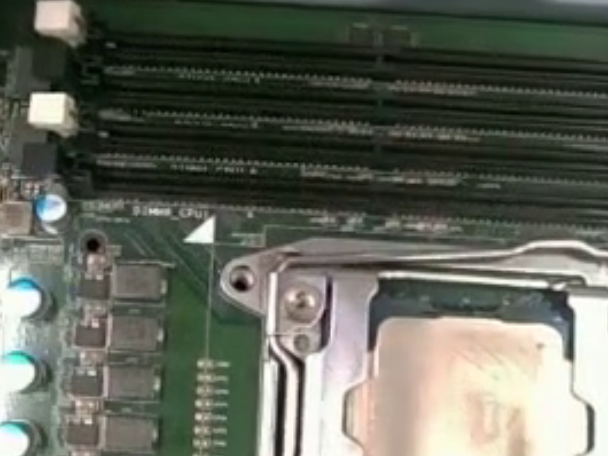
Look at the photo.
The point at (x=313, y=175) lies at roughly 19.8 centimetres from the camera.
The range from the camera to the point at (x=354, y=209) is 19.7 centimetres.
The point at (x=407, y=253) sits 19.3 centimetres from the camera.
Seen from the camera, the point at (x=184, y=319) lies at a depth of 18.9 centimetres.
The straight-line distance between the point at (x=354, y=209) and the point at (x=494, y=335) is 3.9 centimetres.
The straight-line distance between the point at (x=313, y=175) and the point at (x=33, y=319) is 6.6 centimetres.
Seen from the camera, the point at (x=494, y=335) lies at a depth of 18.8 centimetres.
